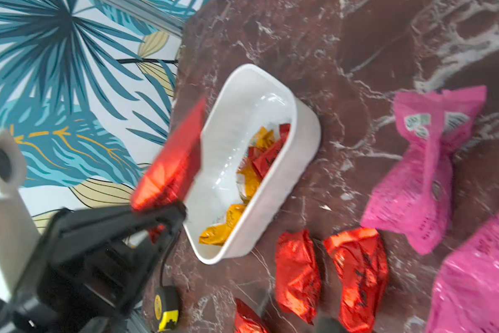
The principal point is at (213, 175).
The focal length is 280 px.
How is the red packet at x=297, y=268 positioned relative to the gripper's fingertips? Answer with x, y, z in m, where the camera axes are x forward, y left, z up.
(0.209, -0.093, -0.047)
